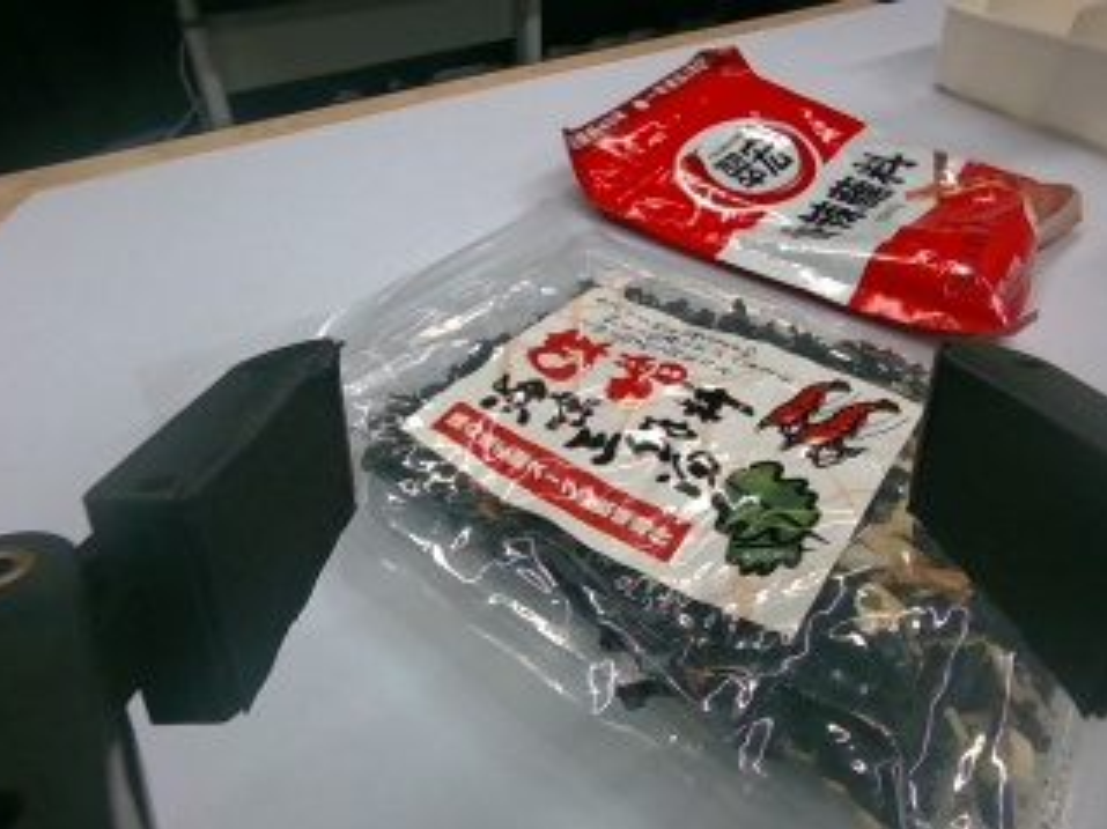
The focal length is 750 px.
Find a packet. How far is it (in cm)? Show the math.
Location: (897, 227)
Opposite edges: (616, 111), (1027, 278)
Apparent size = sqrt((1027 - 616)^2 + (278 - 111)^2) = 444 px
Physical size: about 20.6 cm
Distance from the camera = focal length * physical size / apparent size = 750 * 20.6 / 444 = 34.8 cm
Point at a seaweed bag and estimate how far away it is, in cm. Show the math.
Location: (633, 424)
Opposite edges: (383, 296), (1074, 722)
Apparent size = sqrt((1074 - 383)^2 + (722 - 296)^2) = 812 px
Physical size: about 24.4 cm
Distance from the camera = focal length * physical size / apparent size = 750 * 24.4 / 812 = 22.5 cm
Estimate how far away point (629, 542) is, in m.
0.187
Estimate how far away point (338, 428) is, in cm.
9.6
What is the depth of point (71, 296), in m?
0.293
